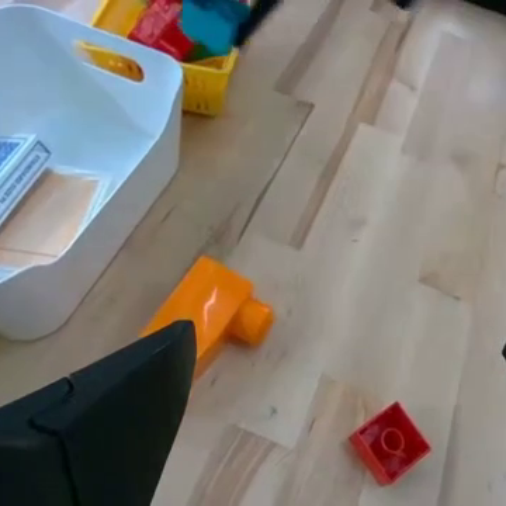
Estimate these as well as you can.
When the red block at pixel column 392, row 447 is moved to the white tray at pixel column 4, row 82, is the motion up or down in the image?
up
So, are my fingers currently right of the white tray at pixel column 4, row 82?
yes
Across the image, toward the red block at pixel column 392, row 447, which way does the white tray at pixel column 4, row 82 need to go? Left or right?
right
